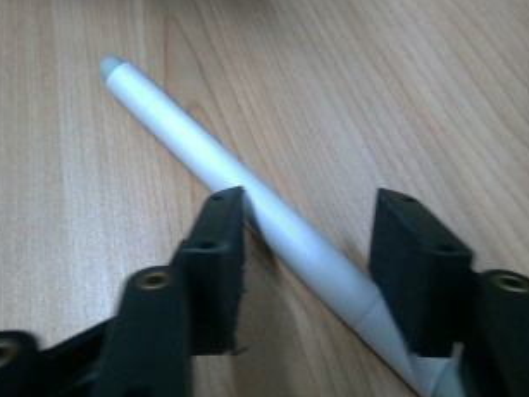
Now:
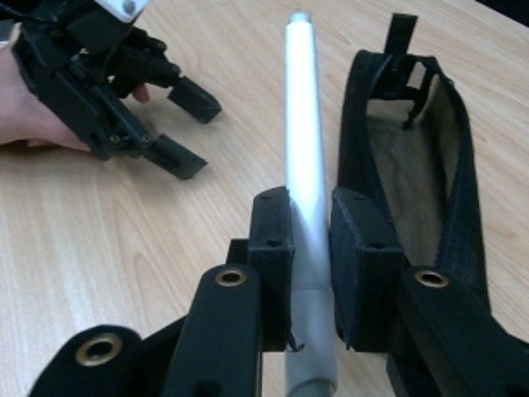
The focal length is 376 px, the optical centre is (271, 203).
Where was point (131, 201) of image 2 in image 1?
[196, 19]
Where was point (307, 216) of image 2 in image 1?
moved
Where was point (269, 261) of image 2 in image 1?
on the gripper
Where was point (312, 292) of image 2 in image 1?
moved
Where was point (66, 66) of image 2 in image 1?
out of view
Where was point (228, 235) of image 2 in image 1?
[357, 105]
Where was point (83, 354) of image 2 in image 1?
on the gripper
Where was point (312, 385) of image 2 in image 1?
moved
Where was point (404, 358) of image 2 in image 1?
on the gripper
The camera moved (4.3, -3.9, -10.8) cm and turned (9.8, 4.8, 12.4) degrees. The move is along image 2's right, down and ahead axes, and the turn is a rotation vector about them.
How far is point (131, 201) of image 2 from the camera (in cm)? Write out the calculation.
Same point in image 1: (196, 19)
Lens distortion: small
With the camera's turn undone = (196, 19) rotated by (-9.8, -4.8, -12.4) degrees = (139, 112)
Disparity in y = 112 − 201 = -89 px
Pixels from centre = 112 − 203 = -91 px
Depth = (focal length × move down − pixels from centre × move ahead) / disparity = (376 × (-3.9) − (-91) × (-10.8)) / (-89) = (-1466.4 − 982.8) / (-89) = -2449.2 / (-89) = 27.5 cm
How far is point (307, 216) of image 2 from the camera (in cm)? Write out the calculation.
Same point in image 1: it moved, so can't triangulate
Depth ≈ 9.8 cm
